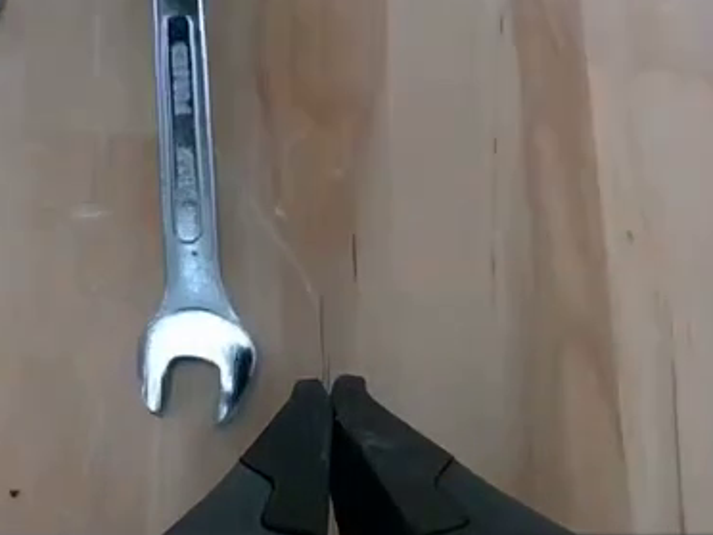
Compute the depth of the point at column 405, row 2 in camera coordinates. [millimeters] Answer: 143
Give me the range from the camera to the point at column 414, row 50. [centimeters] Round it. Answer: 14
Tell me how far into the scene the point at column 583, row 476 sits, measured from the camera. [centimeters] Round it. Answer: 12
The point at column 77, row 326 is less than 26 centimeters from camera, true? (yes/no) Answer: Yes.
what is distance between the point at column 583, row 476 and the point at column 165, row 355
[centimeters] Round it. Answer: 8
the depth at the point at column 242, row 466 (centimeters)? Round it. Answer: 7
